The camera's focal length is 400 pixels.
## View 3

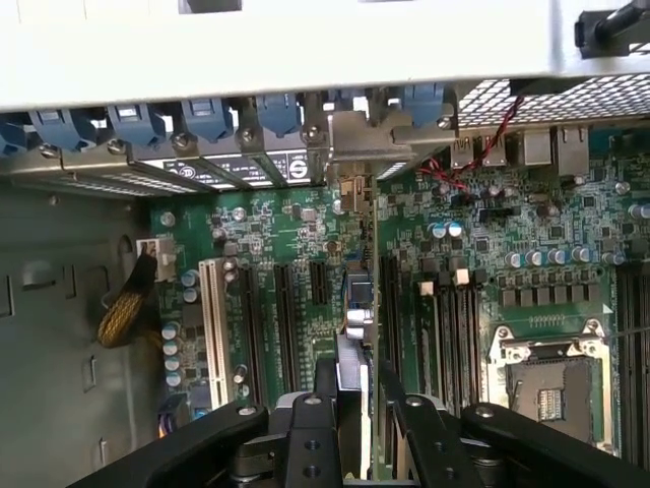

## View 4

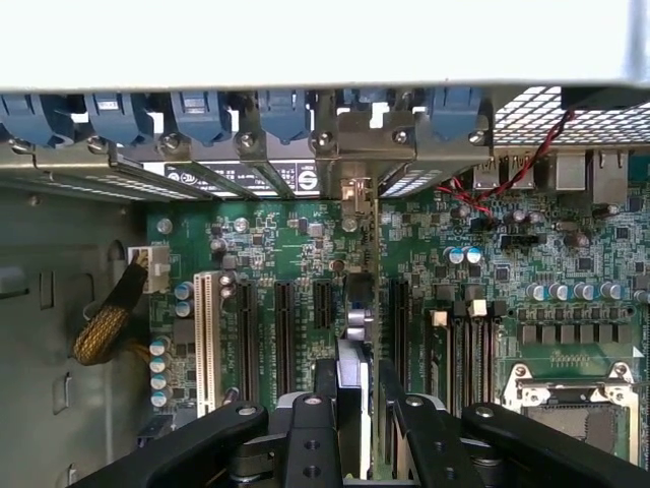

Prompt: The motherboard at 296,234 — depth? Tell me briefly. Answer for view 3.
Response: Somewhere near 234 millimeters.

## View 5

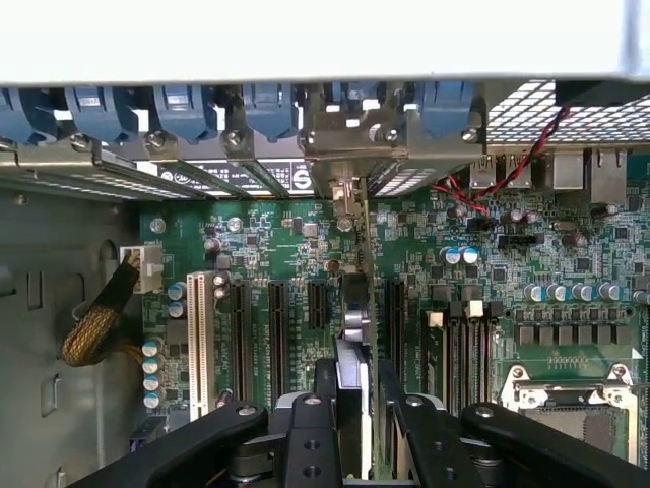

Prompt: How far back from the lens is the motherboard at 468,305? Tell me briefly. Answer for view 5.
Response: Maybe 199 millimeters.

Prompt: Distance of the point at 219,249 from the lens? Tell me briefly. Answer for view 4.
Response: Close to 216 millimeters.

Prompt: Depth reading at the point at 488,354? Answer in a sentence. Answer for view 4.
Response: The depth is 217 millimeters.

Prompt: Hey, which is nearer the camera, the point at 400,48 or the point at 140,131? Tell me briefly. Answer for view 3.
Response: Closer: the point at 400,48

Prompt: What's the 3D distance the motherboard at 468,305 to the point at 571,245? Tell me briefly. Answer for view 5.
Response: approx 68 millimeters

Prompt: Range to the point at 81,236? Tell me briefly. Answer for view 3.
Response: 177 millimeters.

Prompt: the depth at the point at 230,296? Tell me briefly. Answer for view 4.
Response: Roughly 212 millimeters.

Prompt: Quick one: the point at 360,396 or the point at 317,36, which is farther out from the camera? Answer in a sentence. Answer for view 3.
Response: It would be the point at 360,396.

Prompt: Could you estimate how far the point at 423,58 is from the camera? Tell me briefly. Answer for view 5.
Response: About 62 millimeters from the camera.

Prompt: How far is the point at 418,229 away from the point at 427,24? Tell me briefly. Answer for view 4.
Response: Roughly 158 millimeters.

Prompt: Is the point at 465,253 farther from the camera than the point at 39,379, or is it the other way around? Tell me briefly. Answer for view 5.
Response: Looks like the point at 465,253.

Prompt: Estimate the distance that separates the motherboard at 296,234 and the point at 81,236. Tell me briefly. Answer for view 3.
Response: About 109 millimeters apart.

